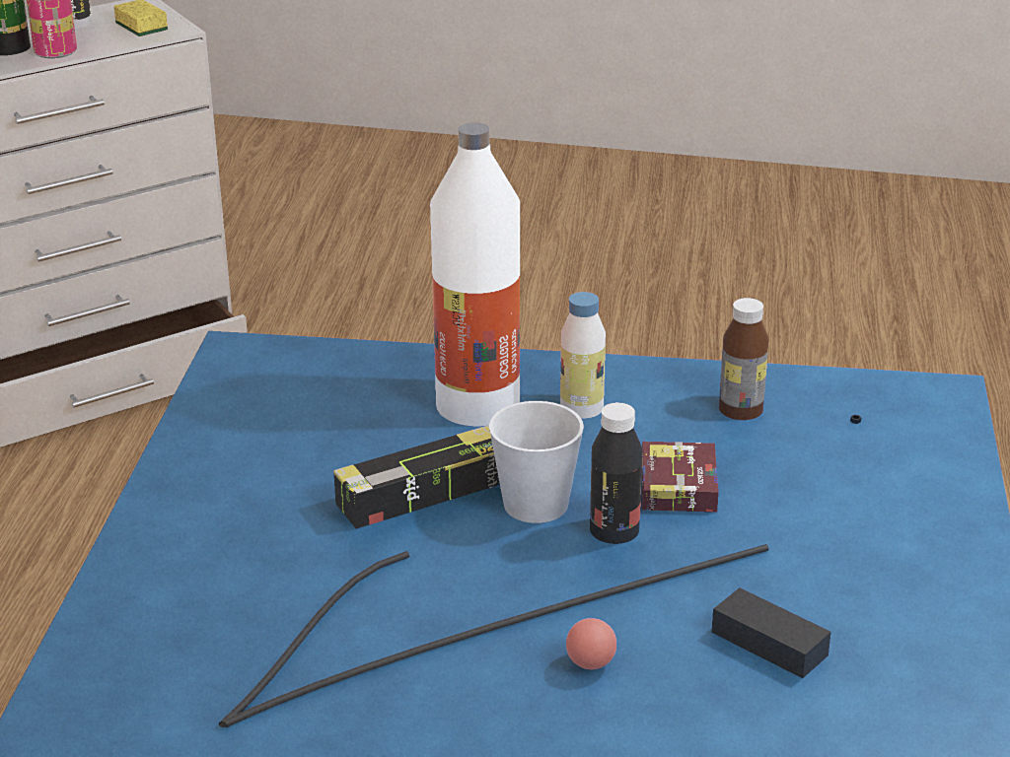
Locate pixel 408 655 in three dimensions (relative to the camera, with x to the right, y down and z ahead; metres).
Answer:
(-0.082, 0.237, 1.563)

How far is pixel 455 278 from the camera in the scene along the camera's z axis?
70.80 inches

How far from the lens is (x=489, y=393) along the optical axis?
1864 millimetres

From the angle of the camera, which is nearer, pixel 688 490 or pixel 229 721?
pixel 229 721

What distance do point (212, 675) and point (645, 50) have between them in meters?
2.992

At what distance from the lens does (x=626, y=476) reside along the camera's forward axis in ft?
5.471

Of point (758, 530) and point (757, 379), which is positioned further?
point (757, 379)

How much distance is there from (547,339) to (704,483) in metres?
1.911

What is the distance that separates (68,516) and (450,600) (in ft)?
5.425

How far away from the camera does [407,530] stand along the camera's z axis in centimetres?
172.5

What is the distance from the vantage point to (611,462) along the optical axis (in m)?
1.659

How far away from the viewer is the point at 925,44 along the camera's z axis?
13.586 feet

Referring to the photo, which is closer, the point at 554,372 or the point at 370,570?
the point at 370,570

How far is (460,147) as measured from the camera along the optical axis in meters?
1.761

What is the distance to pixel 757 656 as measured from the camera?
1564mm

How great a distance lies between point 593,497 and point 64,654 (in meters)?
0.493

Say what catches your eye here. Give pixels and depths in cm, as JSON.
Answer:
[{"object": "box", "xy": [680, 476], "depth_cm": 175.7}]

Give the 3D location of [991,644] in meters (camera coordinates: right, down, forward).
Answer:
(0.419, 0.229, 1.577)
